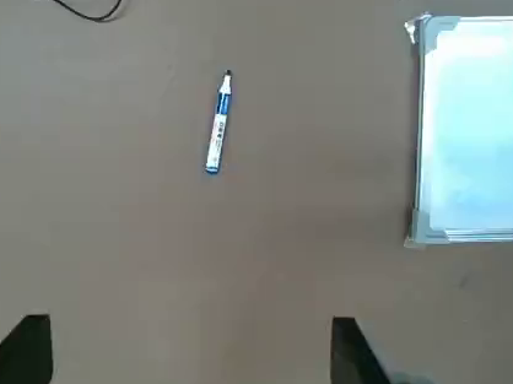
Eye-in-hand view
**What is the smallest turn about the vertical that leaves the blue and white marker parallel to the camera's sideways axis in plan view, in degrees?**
81°

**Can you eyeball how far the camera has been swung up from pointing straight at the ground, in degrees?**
11°

